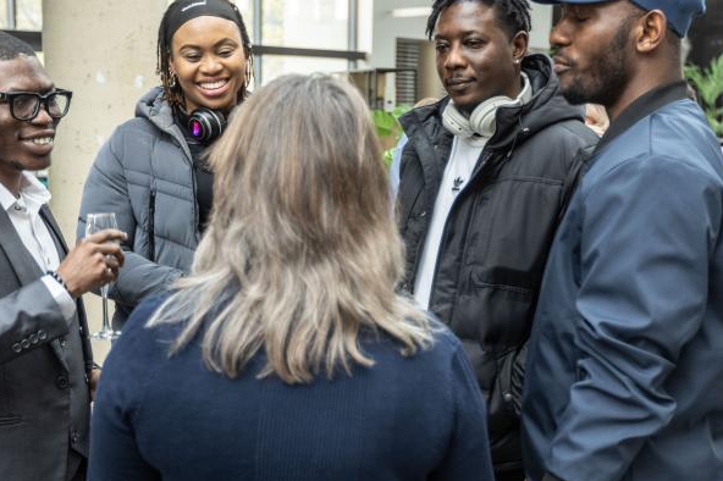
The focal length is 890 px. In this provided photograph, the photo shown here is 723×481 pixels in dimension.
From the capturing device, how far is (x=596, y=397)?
156 centimetres

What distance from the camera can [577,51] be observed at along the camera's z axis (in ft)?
5.83

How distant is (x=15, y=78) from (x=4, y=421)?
31.0 inches

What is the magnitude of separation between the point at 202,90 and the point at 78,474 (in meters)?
1.17

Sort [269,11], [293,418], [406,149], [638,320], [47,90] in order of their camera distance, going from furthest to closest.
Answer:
[269,11]
[406,149]
[47,90]
[638,320]
[293,418]

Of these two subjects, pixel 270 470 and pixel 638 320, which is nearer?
pixel 270 470

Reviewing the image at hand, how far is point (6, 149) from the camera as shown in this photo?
204 centimetres

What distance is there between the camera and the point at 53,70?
190 inches

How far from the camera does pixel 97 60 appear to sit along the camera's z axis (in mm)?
4742

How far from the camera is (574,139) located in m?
2.23

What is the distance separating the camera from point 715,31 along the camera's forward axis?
15.7m

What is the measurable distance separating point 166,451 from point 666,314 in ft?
2.84

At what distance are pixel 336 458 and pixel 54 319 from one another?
0.91 meters

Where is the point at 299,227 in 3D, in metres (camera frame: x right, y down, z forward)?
(-0.09, -0.02, 1.25)

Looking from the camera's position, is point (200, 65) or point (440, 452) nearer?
point (440, 452)

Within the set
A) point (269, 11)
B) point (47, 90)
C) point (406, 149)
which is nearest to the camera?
point (47, 90)

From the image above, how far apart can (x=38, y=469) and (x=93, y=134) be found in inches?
121

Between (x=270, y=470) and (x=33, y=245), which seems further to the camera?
(x=33, y=245)

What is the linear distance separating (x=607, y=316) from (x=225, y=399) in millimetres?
712

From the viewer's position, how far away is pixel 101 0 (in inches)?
185

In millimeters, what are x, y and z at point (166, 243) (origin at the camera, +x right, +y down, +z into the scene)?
(-581, 9, 2622)

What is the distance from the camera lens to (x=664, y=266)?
154 cm

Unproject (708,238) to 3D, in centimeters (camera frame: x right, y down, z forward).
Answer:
(61, 0, 159)
